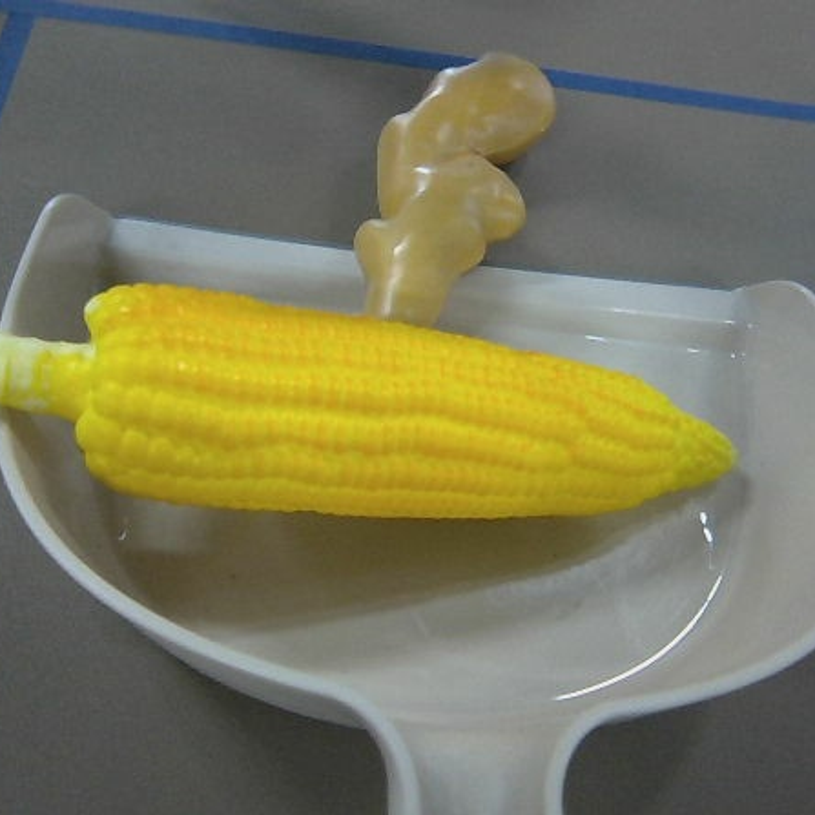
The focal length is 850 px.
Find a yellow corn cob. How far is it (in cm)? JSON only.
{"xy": [221, 400], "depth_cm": 18.0}
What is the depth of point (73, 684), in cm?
21.3
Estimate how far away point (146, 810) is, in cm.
20.2
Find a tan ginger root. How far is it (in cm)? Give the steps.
Location: (449, 201)
Opposite edges: (378, 167), (524, 209)
Span in pixels = √((524 - 378)² + (209 - 167)²) = 152 px
Actual span ≈ 5.0 cm
Distance = focal length × actual span / span in pixels = 850 × 5.0 / 152 = 28.0 cm
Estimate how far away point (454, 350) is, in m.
0.205
